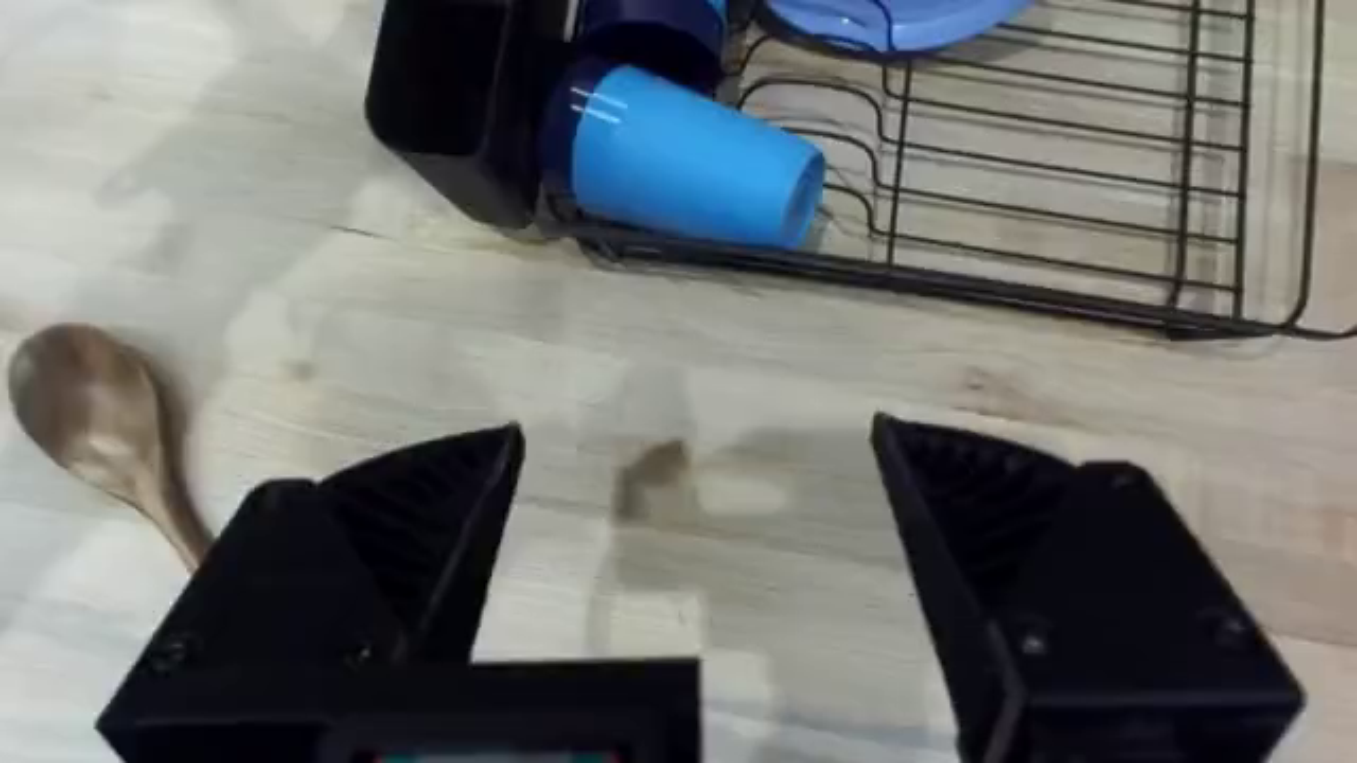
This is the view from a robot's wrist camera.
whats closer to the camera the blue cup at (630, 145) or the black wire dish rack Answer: The blue cup, I think.
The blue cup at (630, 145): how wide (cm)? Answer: Maybe 6.2 centimeters.
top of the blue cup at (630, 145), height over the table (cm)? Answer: It reaches 10.9 centimeters.
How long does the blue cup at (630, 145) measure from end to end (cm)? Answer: I'd say 13.1 centimeters.
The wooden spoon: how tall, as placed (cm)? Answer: It stands 1.8 centimeters high.
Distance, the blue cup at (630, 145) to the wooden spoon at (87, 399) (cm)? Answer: About 33.1 centimeters.
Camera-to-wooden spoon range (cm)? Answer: Maybe 42.2 centimeters.
